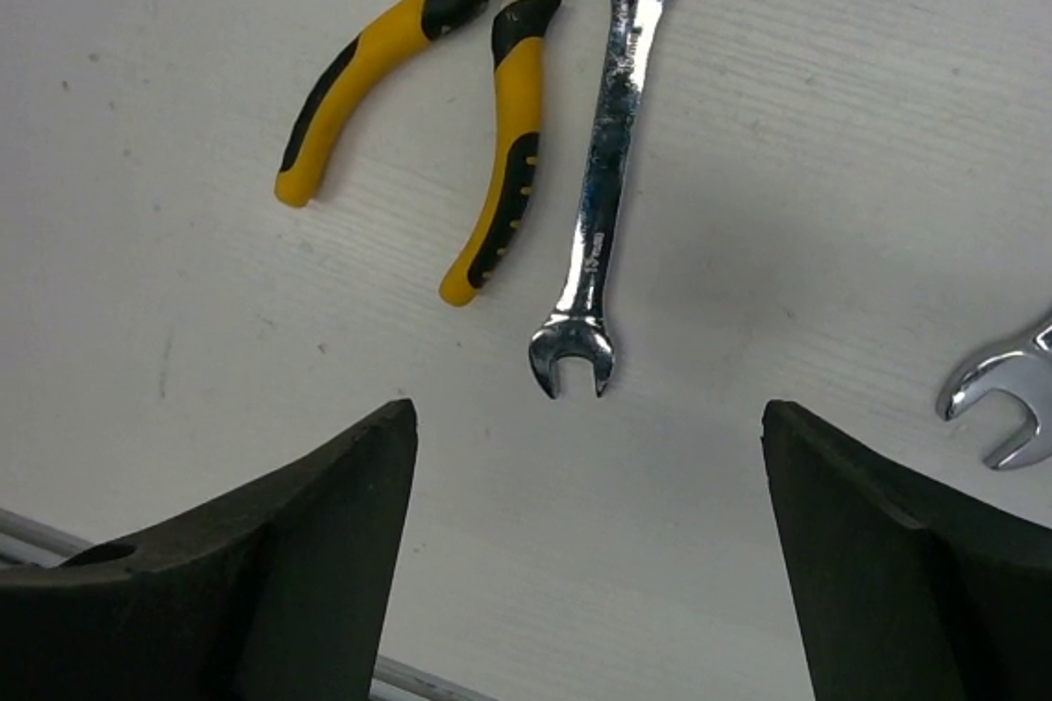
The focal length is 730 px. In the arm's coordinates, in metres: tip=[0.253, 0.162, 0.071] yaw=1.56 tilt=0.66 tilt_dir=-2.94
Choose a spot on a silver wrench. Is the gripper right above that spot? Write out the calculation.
Silver wrench: at (614, 156)
Going straight down, the gripper lands at: (632, 328)
Gap right in the image ≈ -0.005 m
Gap up in the image ≈ 0.054 m
Image right, in the arm's axes = (cos(yaw), sin(yaw)) = (cos(1.56), sin(1.56)) = (0.011, 1.000)
Image up, in the arm's axes = (-sin(yaw), cos(yaw)) = (-1.000, 0.011)
Move = gap right × image right + gap up × image up = -0.005 × (0.011, 1.000) + 0.054 × (-1.000, 0.011) = (-0.054, -0.004) m
Goal = tip + move = (0.253, 0.162) + (-0.054, -0.004) = (0.199, 0.158) m
Length of the move = √((-0.054)² + (-0.004)²) = 0.054 m
Lined up (within 0.02 m)? 0.054 ≥ 0.02, so no
